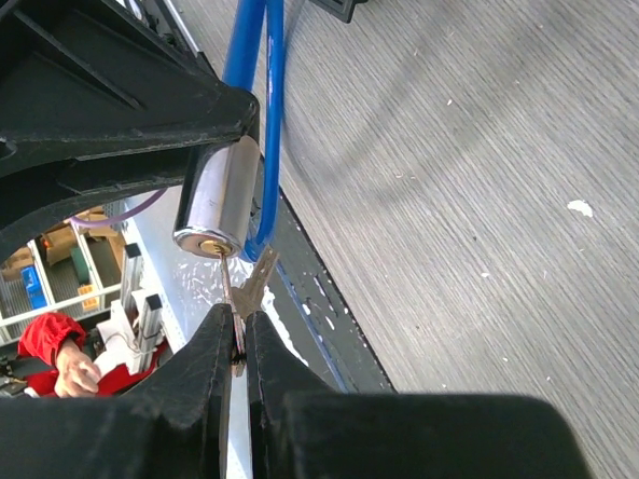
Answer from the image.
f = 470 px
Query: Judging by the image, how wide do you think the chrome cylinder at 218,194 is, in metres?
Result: 0.024 m
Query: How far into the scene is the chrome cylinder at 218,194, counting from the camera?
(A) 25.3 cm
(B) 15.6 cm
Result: (B) 15.6 cm
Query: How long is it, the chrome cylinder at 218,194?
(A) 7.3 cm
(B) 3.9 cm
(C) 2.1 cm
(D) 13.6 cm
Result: (B) 3.9 cm
